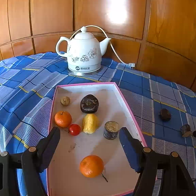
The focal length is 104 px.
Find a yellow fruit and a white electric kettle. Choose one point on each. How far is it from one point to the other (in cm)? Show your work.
Yellow fruit: pixel (90, 123), depth ~ 21.2 cm
White electric kettle: pixel (83, 52), depth ~ 35.7 cm
Difference in the image plane ~ 22.5 cm
Depth difference = 35.7 - 21.2 = 14.5 cm
Straight-line distance = sqrt(difference in the image plane**2 + depth difference**2) = sqrt(22.5**2 + 14.5**2) = 26.8 cm
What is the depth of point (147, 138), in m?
0.21
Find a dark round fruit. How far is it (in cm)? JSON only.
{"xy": [89, 103], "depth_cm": 25.7}
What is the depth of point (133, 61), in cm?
49.2
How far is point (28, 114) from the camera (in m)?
0.26
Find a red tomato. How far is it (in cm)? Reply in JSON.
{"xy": [74, 129], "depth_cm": 20.8}
